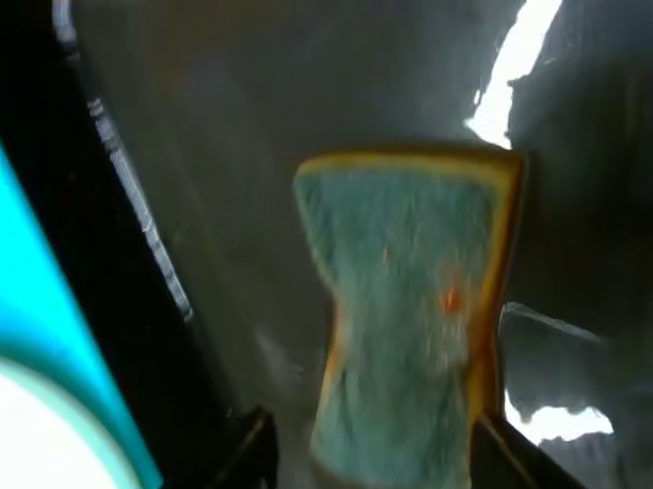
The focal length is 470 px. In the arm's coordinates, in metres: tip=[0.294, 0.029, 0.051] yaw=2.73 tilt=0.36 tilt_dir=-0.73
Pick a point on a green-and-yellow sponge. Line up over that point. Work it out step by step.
Green-and-yellow sponge: pixel (404, 290)
Going straight down, the gripper lands at: (414, 352)
Error right in the image ≈ -0.003 m
Error up in the image ≈ 0.017 m
Image right, in the arm's axes = (cos(yaw), sin(yaw)) = (cos(2.73), sin(2.73)) = (-0.916, 0.400)
Image up, in the arm's axes = (-sin(yaw), cos(yaw)) = (-0.400, -0.916)
Move = error right · image right + error up · image up = -0.003 · (-0.916, 0.400) + 0.017 · (-0.400, -0.916) = (-0.004, -0.017) m
Goal = tip + move = (0.294, 0.029) + (-0.004, -0.017) = (0.290, 0.012) m
Length of the move = √((-0.004)² + (-0.017)²) = 0.017 m
Lined up already (within 0.02 m)? 0.017 < 0.02, so yes
